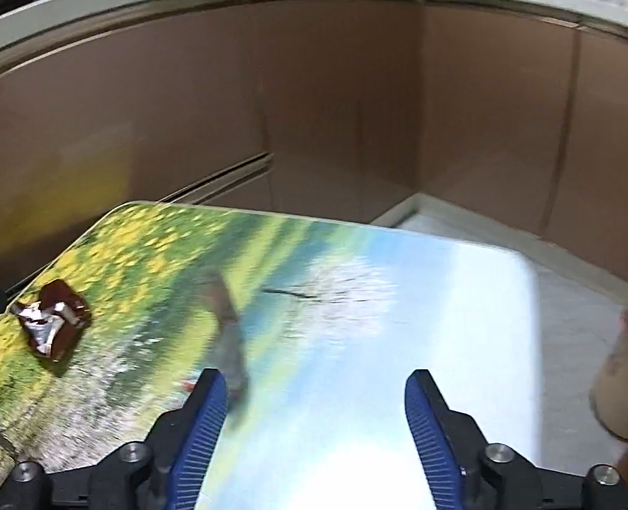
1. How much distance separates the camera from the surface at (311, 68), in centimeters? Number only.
73.2
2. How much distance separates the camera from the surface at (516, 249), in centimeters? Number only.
108.1
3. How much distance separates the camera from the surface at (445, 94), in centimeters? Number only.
100.9
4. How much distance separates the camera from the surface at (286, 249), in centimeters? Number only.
41.5
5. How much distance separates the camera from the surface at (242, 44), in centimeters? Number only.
59.7
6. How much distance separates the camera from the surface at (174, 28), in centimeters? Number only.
49.5
